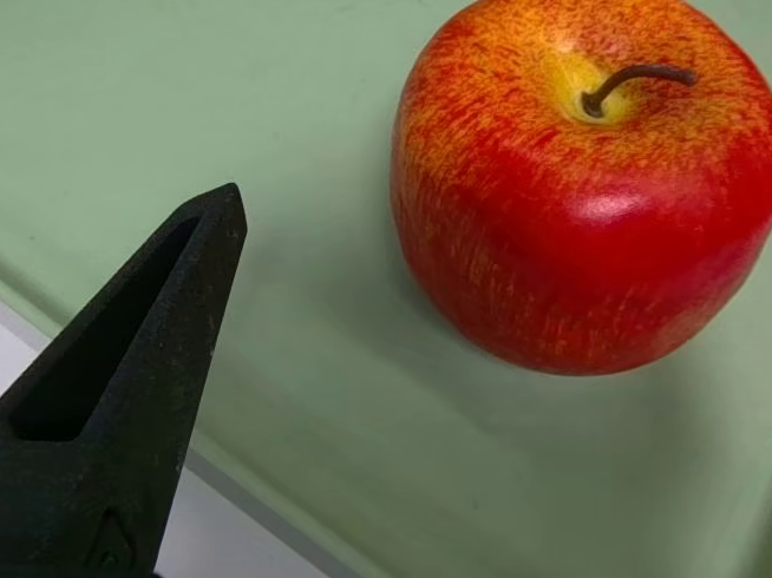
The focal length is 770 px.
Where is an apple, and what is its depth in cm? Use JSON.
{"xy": [594, 161], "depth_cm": 12.6}
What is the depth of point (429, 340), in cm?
18.1
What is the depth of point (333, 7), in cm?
22.9
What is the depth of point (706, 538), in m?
0.166
